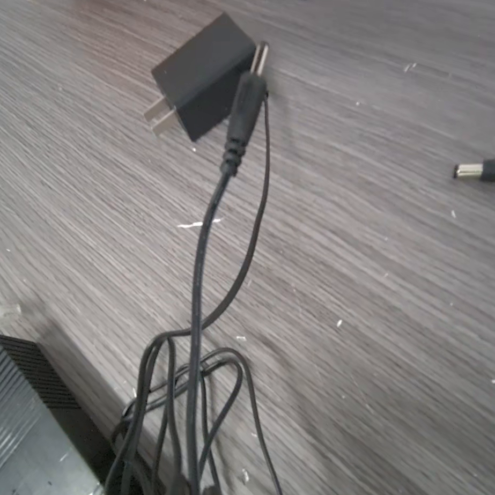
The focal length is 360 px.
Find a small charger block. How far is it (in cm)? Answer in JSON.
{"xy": [199, 74], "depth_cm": 18.4}
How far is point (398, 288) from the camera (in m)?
0.15
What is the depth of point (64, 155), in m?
0.24
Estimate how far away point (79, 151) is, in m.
0.23
